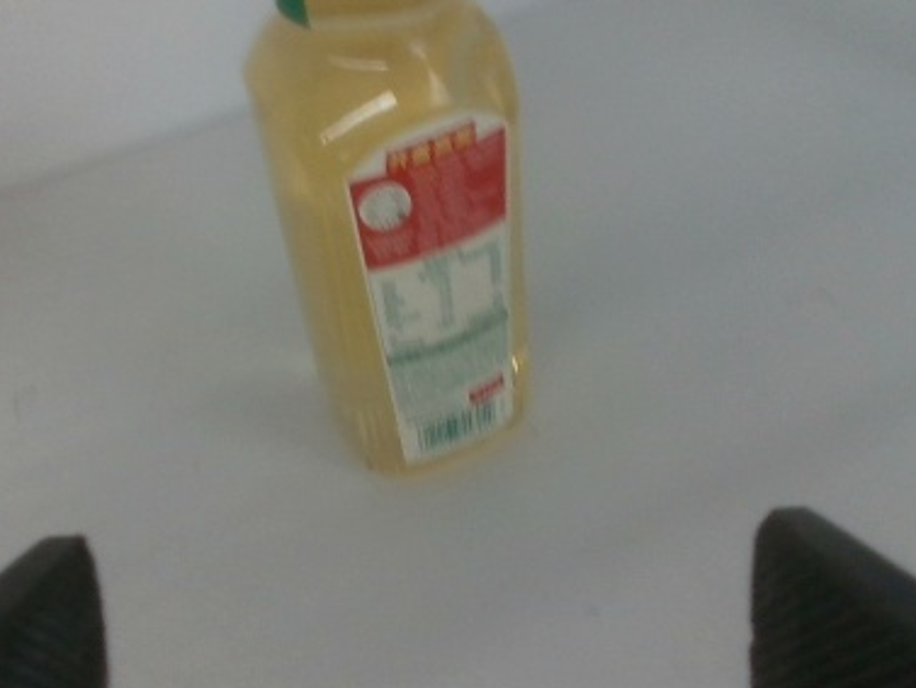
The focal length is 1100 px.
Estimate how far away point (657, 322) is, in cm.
37.0
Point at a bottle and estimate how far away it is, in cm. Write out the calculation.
Position in the image: (380, 69)
Endpoints: (275, 192), (516, 133)
Size in pixels = √((516 − 275)² + (192 − 133)²) = 248 px
True size ≈ 6.1 cm
Distance = focal length × true size ÷ size in pixels = 1100 × 6.1 ÷ 248 = 27.1 cm
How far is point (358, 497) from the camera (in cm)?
33.6
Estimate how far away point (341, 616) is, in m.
0.307
